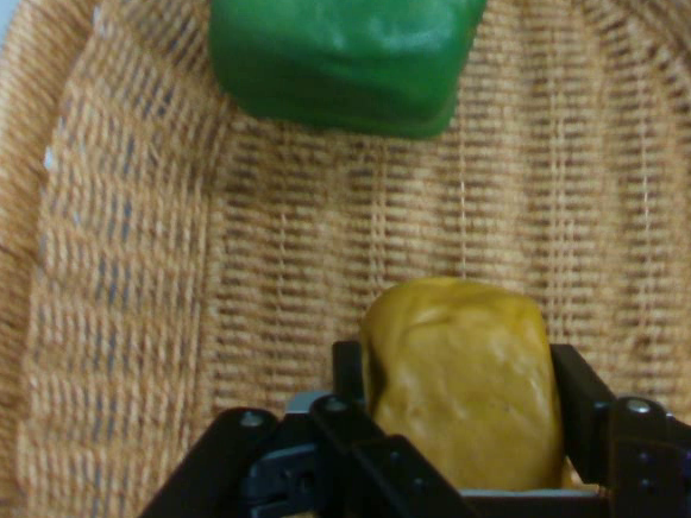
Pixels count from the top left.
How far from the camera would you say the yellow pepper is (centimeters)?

15.7

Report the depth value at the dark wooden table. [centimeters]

not in frame

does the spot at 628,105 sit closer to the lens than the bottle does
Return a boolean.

bottle not found

